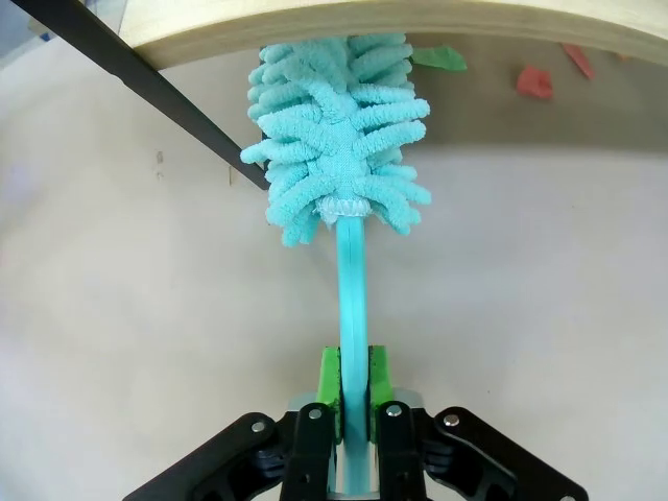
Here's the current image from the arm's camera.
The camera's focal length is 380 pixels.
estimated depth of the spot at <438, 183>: 23.1 centimetres
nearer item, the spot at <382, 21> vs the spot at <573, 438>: the spot at <382, 21>
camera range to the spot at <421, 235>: 23.1 centimetres
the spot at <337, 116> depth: 10.8 centimetres
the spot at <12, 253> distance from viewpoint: 26.3 centimetres
